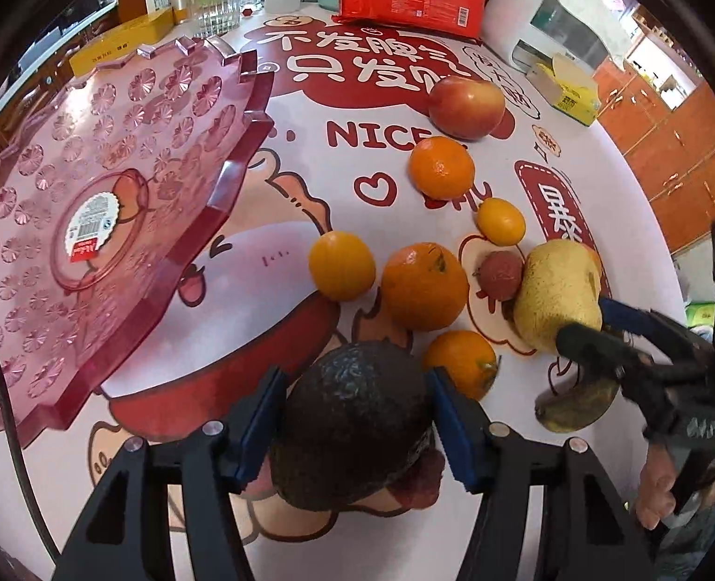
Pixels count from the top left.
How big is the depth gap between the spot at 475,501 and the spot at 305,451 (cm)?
about 4.5 cm
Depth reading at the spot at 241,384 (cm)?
about 12.8 cm
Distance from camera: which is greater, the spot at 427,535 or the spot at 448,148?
the spot at 448,148
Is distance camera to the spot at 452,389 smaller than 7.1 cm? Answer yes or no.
no
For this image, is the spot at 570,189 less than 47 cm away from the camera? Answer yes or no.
yes
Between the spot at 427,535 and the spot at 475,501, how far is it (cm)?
about 3.6 cm
